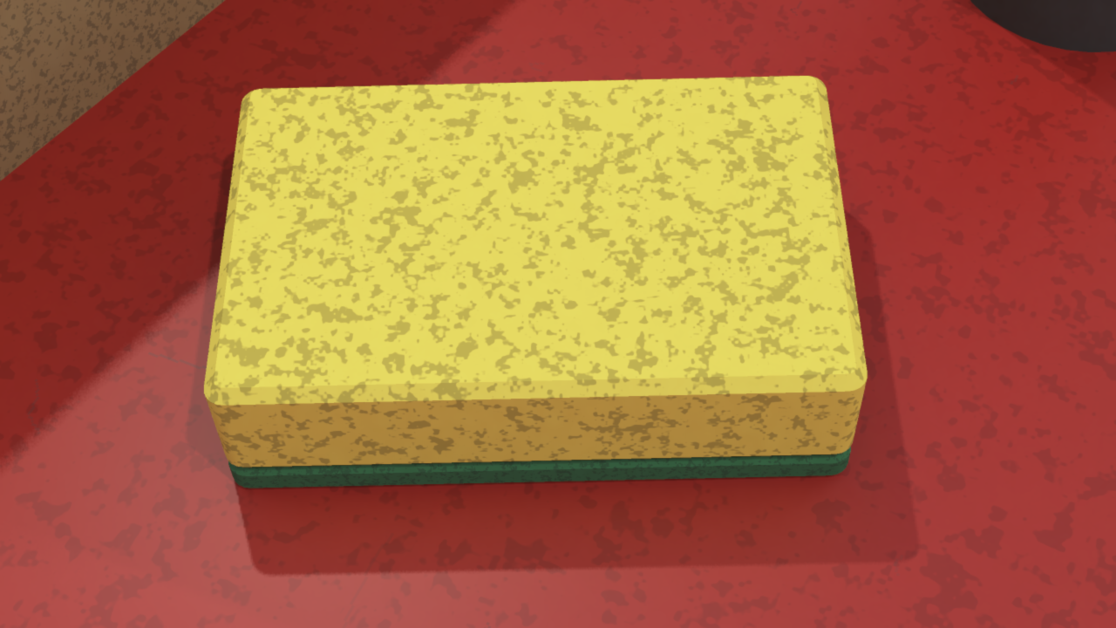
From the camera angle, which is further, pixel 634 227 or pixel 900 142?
pixel 900 142

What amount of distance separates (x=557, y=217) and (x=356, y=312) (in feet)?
0.126

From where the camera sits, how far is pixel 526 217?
11.50 inches

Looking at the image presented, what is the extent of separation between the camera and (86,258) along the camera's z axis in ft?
1.070

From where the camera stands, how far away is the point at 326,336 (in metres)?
0.278

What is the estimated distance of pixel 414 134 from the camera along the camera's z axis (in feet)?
0.997

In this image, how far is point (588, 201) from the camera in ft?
0.964

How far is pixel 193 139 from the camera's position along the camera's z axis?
1.128 ft

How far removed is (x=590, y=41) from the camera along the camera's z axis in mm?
358

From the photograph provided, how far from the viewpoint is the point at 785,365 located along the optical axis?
0.273 meters

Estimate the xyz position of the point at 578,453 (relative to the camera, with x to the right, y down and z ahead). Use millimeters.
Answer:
(3, 23, 286)

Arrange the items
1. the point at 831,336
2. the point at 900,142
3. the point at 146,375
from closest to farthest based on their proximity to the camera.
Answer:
the point at 831,336, the point at 146,375, the point at 900,142

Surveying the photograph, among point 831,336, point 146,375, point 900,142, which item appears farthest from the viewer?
point 900,142

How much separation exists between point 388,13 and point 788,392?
0.140 meters

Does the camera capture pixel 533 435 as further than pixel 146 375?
No

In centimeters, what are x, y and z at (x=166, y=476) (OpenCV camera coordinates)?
(-6.8, 2.8, 29.7)

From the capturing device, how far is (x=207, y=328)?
1.036 ft

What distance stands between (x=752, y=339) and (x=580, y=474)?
40 millimetres

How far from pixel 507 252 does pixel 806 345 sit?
0.172 feet

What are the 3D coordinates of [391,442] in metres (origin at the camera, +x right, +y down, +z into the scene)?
(-0.028, 0.021, 0.283)

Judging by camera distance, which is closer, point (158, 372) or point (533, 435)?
point (533, 435)

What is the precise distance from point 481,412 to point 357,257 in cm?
3.5

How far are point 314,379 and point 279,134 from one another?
0.054 meters
